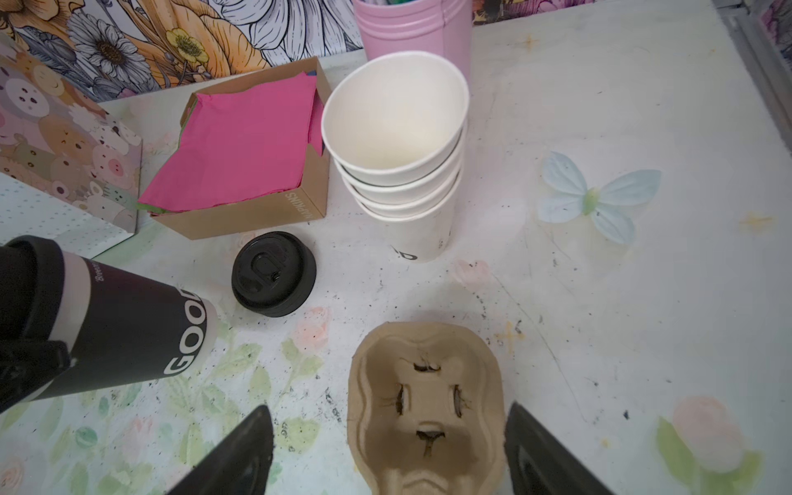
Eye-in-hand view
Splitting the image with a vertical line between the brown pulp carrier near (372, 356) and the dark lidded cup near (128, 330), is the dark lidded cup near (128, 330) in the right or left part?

left

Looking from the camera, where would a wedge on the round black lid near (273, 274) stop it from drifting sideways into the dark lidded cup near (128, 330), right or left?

left

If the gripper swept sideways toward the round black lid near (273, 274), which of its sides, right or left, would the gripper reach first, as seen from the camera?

right

